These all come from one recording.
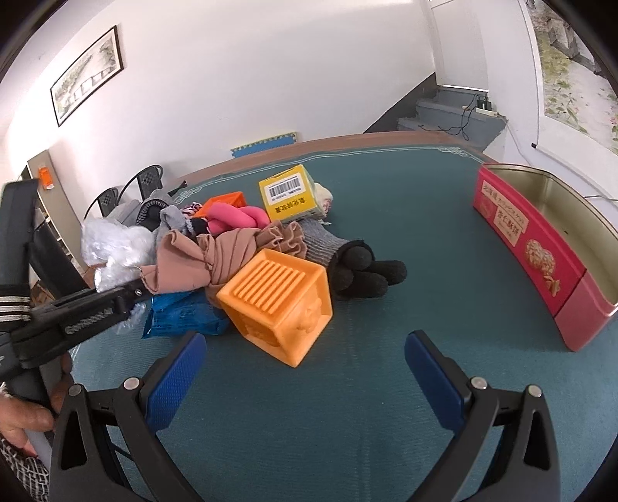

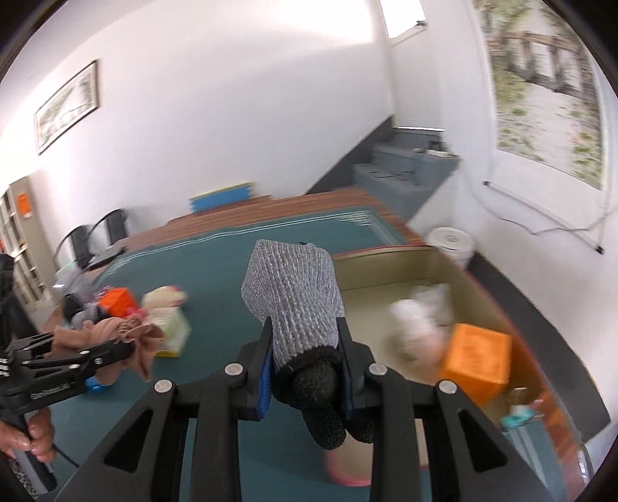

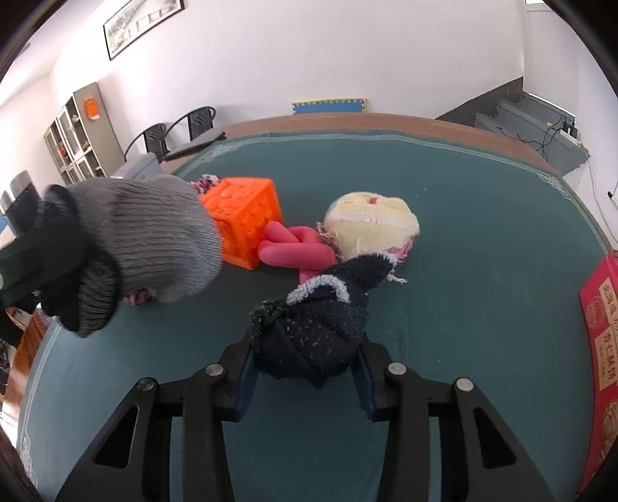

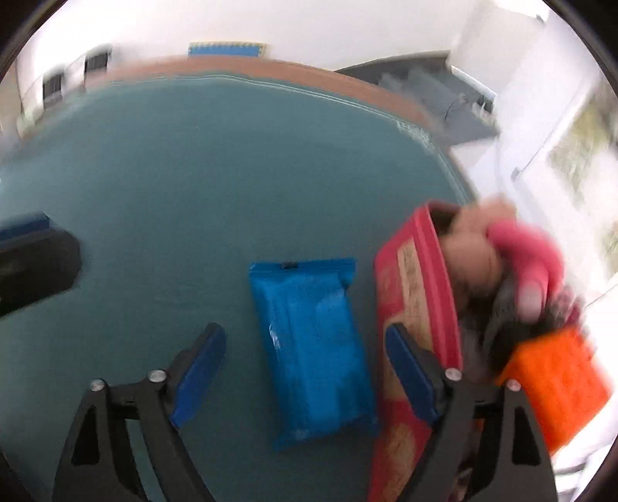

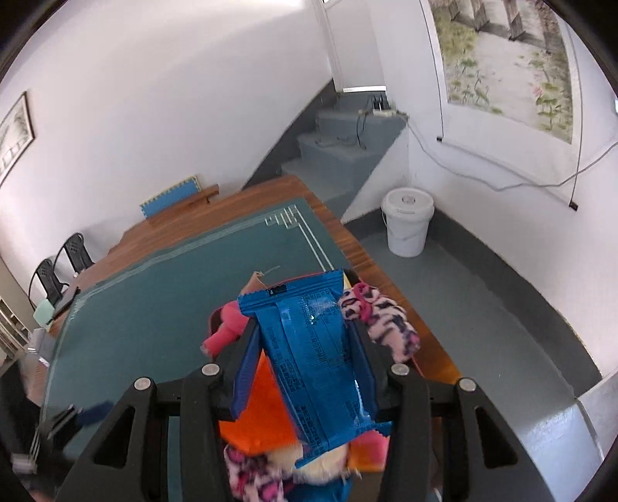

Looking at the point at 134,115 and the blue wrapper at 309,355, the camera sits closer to the blue wrapper at 309,355.
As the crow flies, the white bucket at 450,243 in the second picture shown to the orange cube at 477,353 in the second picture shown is 1265 mm.
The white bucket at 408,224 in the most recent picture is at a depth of 1174 mm.
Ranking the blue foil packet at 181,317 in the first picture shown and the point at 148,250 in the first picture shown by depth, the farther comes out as the blue foil packet at 181,317 in the first picture shown.
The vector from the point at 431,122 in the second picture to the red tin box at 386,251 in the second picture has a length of 1681 mm.
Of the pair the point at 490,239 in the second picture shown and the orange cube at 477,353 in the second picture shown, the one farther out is the point at 490,239 in the second picture shown.
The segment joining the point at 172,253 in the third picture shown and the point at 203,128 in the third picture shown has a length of 2142 mm.
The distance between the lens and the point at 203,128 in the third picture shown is 1685 mm.
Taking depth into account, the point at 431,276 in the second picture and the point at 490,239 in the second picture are 1158 mm apart.
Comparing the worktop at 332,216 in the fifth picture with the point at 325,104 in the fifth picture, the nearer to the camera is the worktop at 332,216 in the fifth picture.
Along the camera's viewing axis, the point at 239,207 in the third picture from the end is 154 mm out.
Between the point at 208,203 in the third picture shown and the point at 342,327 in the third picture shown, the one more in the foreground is the point at 342,327 in the third picture shown.
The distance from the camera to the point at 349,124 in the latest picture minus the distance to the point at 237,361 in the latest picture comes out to 1277 mm.
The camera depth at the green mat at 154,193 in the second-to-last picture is 156 mm.
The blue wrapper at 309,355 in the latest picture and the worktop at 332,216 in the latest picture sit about 375 mm from each other.
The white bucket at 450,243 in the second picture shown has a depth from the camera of 1177 mm.
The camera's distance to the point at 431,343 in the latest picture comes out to 221 mm.
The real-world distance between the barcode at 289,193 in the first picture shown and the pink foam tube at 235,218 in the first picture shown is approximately 55 mm.
